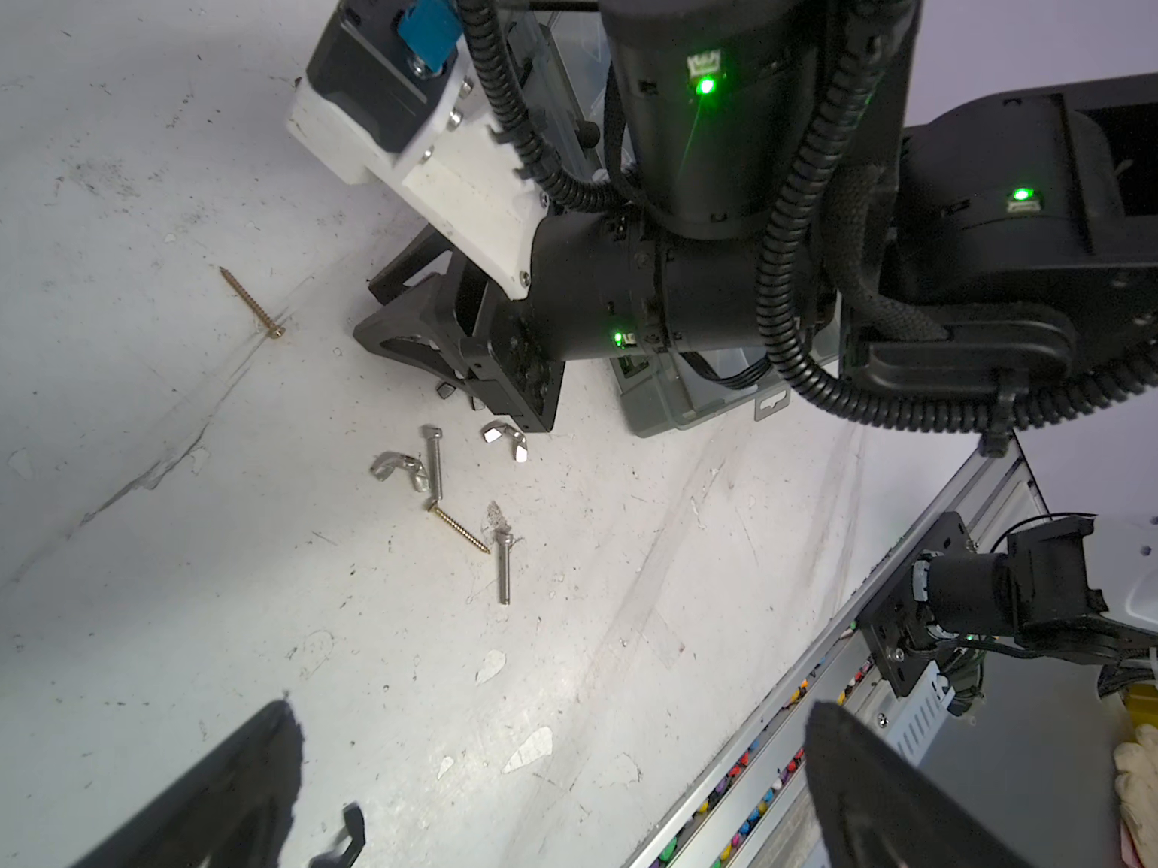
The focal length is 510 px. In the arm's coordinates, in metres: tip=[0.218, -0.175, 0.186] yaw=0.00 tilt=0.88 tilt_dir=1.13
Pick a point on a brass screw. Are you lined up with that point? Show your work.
Brass screw: pixel (274, 330)
Where the gripper would land if lowered vertically: (386, 663)
Offset right in the picture ≈ -0.067 m
Offset up in the picture ≈ 0.144 m
Picture right, in the arm's axes = (cos(yaw), sin(yaw)) = (cos(0.00), sin(0.00)) = (1.000, 0.000)
Picture up, in the arm's axes = (-sin(yaw), cos(yaw)) = (0.000, 1.000)
Move = offset right * picture right + offset up * picture up = -0.067 * (1.000, 0.000) + 0.144 * (0.000, 1.000) = (-0.067, 0.144) m
New position = tip + move = (0.218, -0.175) + (-0.067, 0.144) = (0.151, -0.031) m
Distance to move = sqrt((-0.067)^2 + 0.144^2) = 0.159 m
Lined up (within 0.02 m)? 0.159 >= 0.02, so no
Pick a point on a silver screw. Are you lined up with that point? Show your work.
Silver screw: pixel (504, 536)
Where the gripper would land if lowered vertically: (386, 663)
Offset right in the picture ≈ 0.056 m
Offset up in the picture ≈ 0.058 m
Picture right, in the arm's axes = (cos(yaw), sin(yaw)) = (cos(0.00), sin(0.00)) = (1.000, 0.000)
Picture up, in the arm's axes = (-sin(yaw), cos(yaw)) = (0.000, 1.000)
Move = offset right * picture right + offset up * picture up = 0.056 * (1.000, 0.000) + 0.058 * (0.000, 1.000) = (0.056, 0.058) m
New position = tip + move = (0.218, -0.175) + (0.056, 0.058) = (0.274, -0.117) m
Distance to move = sqrt(0.056^2 + 0.058^2) = 0.081 m
Lined up (within 0.02 m)? 0.081 >= 0.02, so no
